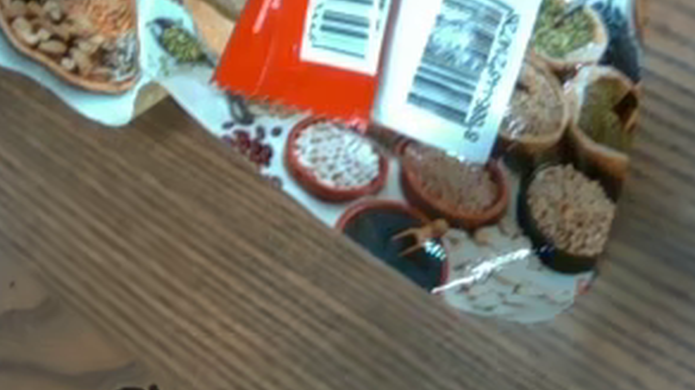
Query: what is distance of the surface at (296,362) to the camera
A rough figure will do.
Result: The surface at (296,362) has a depth from the camera of 0.18 m.
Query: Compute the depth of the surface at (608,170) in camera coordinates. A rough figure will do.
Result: By my estimate, the surface at (608,170) is 0.14 m from the camera.
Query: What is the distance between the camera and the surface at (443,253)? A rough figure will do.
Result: The surface at (443,253) has a depth from the camera of 0.14 m.
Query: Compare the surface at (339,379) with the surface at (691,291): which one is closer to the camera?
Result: Looking at the surface at (339,379) and the surface at (691,291), what sits nearer the lens is the surface at (691,291).
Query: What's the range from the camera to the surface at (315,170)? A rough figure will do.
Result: The surface at (315,170) appears at a camera distance of 0.15 m.
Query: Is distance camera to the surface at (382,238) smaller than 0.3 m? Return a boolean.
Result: true
